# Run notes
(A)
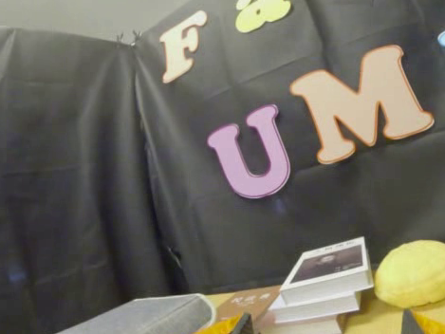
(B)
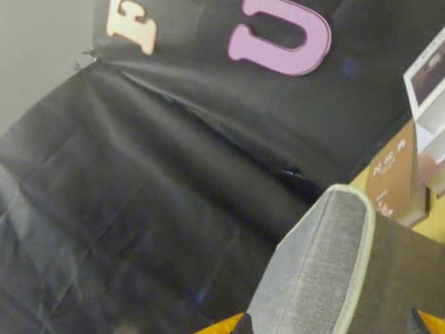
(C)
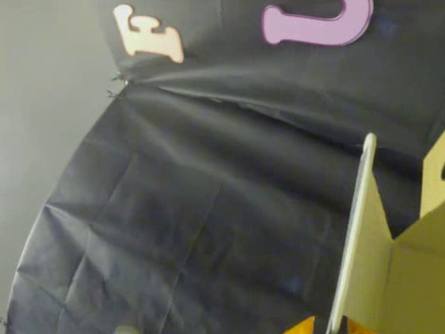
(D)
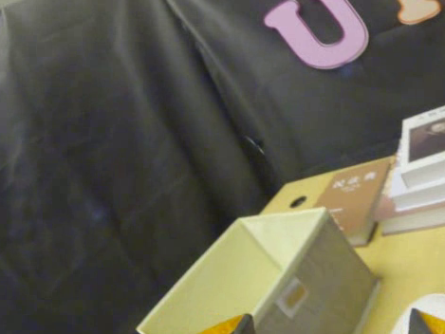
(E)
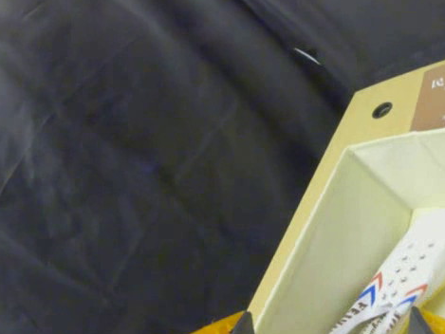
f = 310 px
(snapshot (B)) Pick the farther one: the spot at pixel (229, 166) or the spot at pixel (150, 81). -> spot at pixel (150, 81)
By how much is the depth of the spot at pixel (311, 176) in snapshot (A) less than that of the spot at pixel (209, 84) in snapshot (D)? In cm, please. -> 22.8
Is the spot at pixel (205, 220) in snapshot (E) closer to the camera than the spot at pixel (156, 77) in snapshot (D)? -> yes
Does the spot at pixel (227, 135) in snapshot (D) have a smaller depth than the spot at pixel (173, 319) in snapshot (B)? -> no
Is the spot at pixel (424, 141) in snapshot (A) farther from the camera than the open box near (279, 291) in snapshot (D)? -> yes
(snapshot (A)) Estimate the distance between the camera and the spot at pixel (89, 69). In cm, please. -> 138.4
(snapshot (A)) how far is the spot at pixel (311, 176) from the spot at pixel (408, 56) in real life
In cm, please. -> 56.7
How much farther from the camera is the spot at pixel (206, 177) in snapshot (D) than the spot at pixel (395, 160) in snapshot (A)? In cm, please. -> 36.0
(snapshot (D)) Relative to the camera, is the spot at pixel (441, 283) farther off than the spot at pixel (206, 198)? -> no
